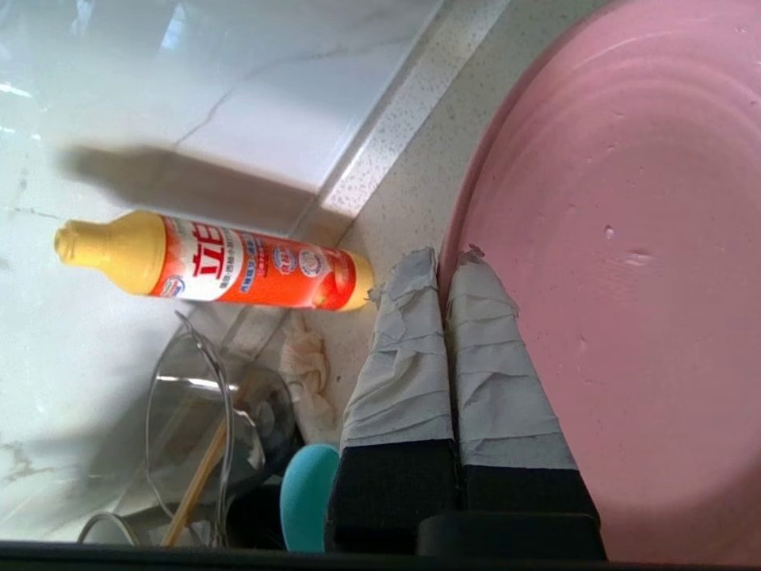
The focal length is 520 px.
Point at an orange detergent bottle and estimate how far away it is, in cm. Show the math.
Location: (210, 262)
Endpoints: (53, 243), (373, 279)
Size in the image = √((373 − 53)² + (279 − 243)²) = 322 px
Actual size ≈ 23.8 cm
Depth = focal length × actual size ÷ size in the image = 520 × 23.8 ÷ 322 = 38.4 cm
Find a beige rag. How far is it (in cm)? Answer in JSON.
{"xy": [305, 365], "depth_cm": 49.5}
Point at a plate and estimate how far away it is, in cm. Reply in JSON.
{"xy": [670, 278], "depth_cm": 18.1}
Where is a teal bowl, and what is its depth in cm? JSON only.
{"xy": [309, 492], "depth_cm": 44.3}
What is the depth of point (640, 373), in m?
0.180
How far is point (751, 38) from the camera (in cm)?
16.0
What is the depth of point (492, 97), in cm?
40.4
